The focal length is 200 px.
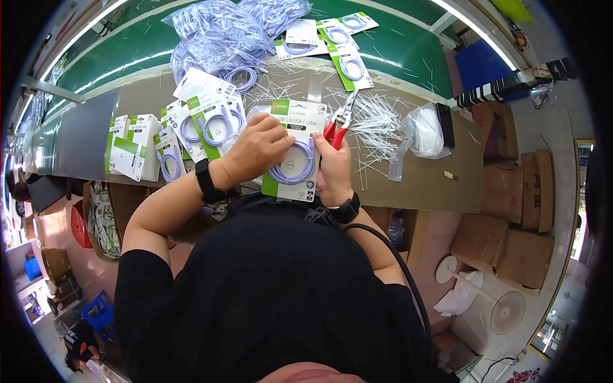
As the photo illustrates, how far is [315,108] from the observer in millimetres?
326

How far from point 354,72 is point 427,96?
311 mm

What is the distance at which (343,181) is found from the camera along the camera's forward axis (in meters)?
0.31

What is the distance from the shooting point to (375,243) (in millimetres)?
325

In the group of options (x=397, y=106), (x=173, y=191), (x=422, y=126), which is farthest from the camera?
(x=397, y=106)

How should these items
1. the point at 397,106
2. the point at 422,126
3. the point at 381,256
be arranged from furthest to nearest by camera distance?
the point at 397,106 > the point at 422,126 > the point at 381,256

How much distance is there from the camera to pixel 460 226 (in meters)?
1.33

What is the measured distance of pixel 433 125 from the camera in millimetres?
523

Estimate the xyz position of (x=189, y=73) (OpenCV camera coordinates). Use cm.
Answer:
(-32.0, -34.7, 41.3)

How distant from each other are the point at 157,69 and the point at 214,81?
1.056 feet

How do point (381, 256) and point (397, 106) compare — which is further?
point (397, 106)

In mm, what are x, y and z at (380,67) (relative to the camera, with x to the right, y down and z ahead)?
(277, -444, 537)

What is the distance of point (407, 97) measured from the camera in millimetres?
541

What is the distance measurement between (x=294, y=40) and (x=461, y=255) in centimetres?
202.8

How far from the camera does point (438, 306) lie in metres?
1.46

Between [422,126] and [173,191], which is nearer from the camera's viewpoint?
[173,191]

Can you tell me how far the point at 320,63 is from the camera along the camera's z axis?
51.3 centimetres

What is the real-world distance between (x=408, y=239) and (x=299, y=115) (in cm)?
107.5

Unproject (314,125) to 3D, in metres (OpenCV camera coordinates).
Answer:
(0.023, -0.124, 0.331)

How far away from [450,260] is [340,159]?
184.3 cm

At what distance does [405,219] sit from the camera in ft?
3.60

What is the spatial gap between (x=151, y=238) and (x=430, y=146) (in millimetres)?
770
